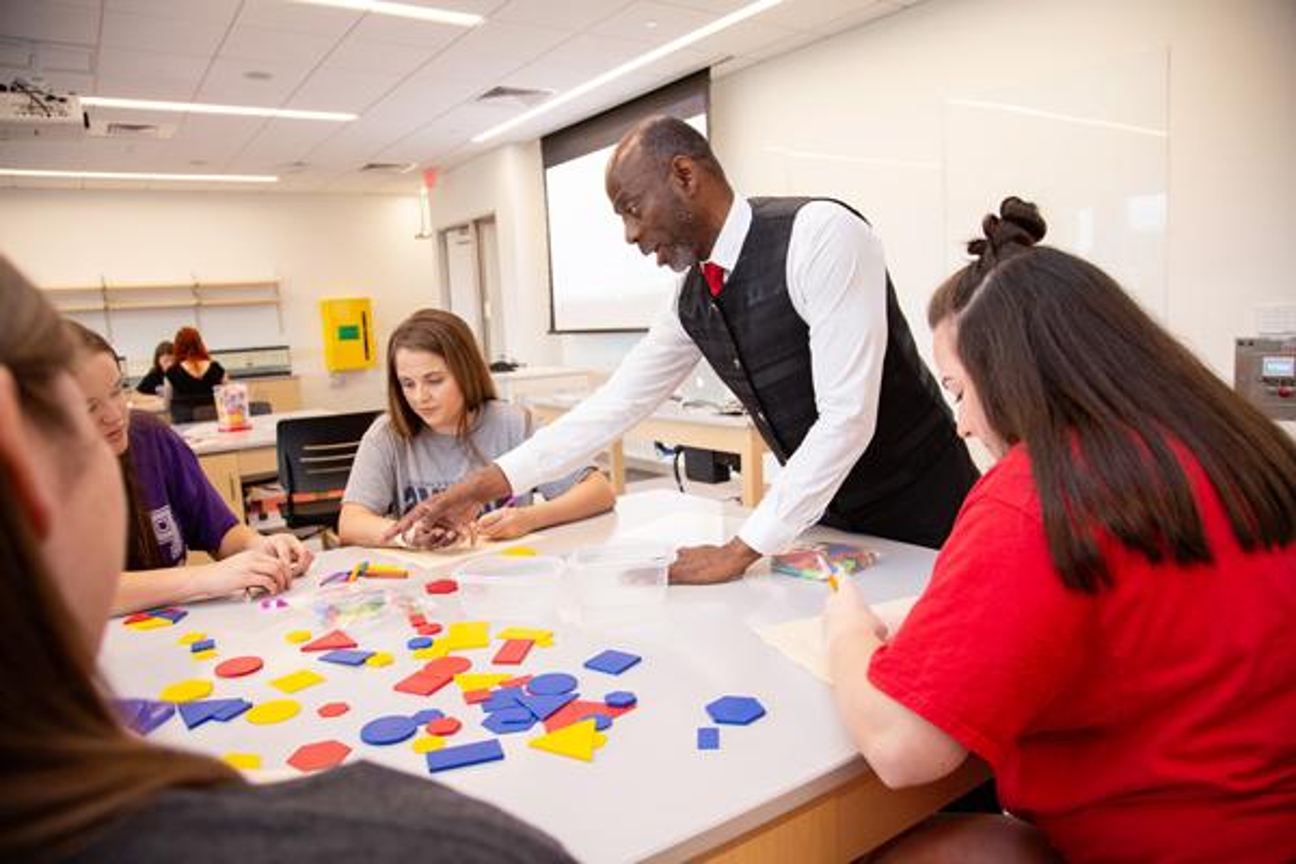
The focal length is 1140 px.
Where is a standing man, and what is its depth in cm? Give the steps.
Pixel: (772, 359)
Edge pixels: (608, 195), (970, 484)
Span in the image = sqrt((970 - 608)^2 + (484 - 195)^2) = 463 px
True span: about 74.6 cm
Depth = focal length * true span / span in the image = 1140 * 74.6 / 463 = 183.7 cm
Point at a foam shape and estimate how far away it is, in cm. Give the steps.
Pixel: (579, 713)
Edge pixels: (545, 720), (631, 707)
Span in the image = sqrt((631 - 545)^2 + (720 - 707)^2) = 87 px
True span: about 9.6 cm
Depth = focal length * true span / span in the image = 1140 * 9.6 / 87 = 125.8 cm
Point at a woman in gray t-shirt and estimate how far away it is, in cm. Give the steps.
Pixel: (450, 439)
Edge pixels: (387, 394), (571, 521)
Span in the image = sqrt((571 - 387)^2 + (521 - 394)^2) = 224 px
True span: about 42.8 cm
Depth = focal length * true span / span in the image = 1140 * 42.8 / 224 = 217.8 cm
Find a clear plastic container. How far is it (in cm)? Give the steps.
Pixel: (510, 586)
Edge pixels: (459, 588), (558, 586)
Span in the image = sqrt((558 - 459)^2 + (588 - 586)^2) = 99 px
True span: about 14.4 cm
Depth = focal length * true span / span in the image = 1140 * 14.4 / 99 = 165.8 cm
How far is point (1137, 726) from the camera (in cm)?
111.9
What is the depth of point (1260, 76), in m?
2.99
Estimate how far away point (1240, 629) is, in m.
1.09
